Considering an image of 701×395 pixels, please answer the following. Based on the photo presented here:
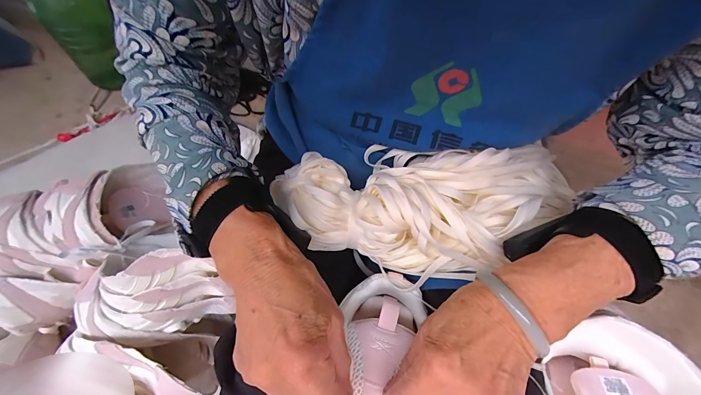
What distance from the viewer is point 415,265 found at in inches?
12.32

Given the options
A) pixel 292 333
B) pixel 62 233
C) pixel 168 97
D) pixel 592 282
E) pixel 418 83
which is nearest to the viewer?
pixel 292 333

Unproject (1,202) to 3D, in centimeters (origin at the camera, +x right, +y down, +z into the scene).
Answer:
(-54.3, 0.9, 48.2)

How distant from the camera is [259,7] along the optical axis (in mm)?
247

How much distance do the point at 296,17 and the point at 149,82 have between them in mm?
125

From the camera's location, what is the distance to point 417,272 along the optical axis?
31.0cm

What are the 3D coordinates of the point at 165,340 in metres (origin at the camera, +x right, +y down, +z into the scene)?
(-0.250, 0.193, 0.419)

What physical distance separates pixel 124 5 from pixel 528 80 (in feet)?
1.039

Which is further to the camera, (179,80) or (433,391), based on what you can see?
(179,80)

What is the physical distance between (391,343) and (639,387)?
0.842 ft

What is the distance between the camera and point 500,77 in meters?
0.259

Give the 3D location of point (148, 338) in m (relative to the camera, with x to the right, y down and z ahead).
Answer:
(-0.262, 0.184, 0.402)

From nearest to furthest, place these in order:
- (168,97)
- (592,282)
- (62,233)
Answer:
(592,282) → (168,97) → (62,233)

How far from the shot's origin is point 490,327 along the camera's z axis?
0.204 metres

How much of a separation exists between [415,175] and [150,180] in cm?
49.1

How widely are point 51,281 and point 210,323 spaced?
0.786ft

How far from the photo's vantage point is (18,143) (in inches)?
36.07

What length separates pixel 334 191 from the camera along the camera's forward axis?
318 millimetres

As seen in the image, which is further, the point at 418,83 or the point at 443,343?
the point at 418,83

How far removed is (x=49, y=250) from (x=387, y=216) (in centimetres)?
52.2

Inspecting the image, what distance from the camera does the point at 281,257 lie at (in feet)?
0.696

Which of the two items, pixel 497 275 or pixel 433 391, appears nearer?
pixel 433 391

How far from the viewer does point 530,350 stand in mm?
204
